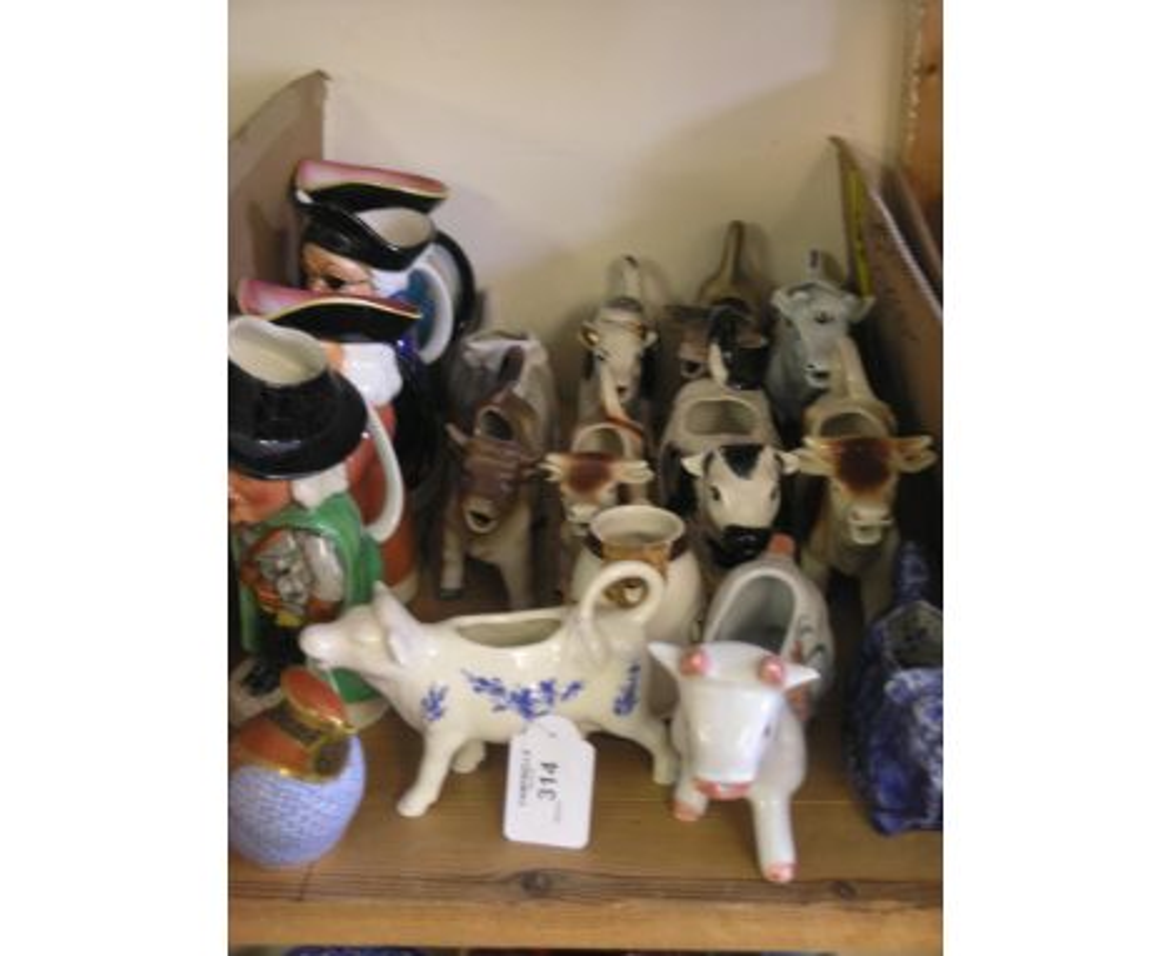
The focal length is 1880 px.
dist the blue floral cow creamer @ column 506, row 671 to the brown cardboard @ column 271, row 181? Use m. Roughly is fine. around 0.35 meters
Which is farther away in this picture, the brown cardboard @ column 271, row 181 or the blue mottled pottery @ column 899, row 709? the brown cardboard
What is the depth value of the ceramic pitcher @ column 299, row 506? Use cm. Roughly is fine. around 86 centimeters
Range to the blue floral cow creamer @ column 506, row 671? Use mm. around 847 millimeters
